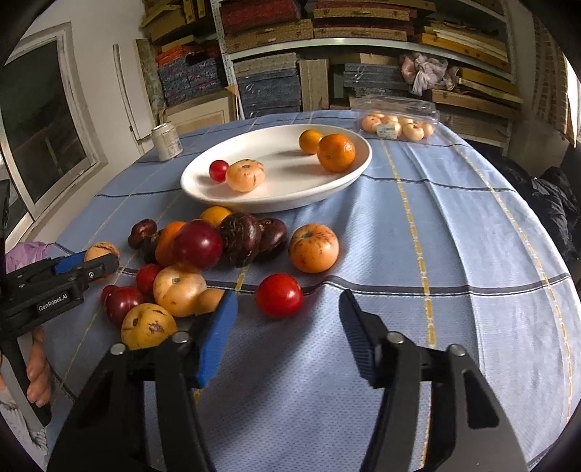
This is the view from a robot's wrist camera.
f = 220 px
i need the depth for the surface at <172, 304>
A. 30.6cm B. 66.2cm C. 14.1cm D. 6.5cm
C

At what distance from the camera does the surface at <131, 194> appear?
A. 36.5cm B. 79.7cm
A

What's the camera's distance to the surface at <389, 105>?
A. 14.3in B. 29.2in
A

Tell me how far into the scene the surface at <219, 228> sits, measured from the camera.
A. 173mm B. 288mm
A

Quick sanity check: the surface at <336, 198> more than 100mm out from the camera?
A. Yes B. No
A

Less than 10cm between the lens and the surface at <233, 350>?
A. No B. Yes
A

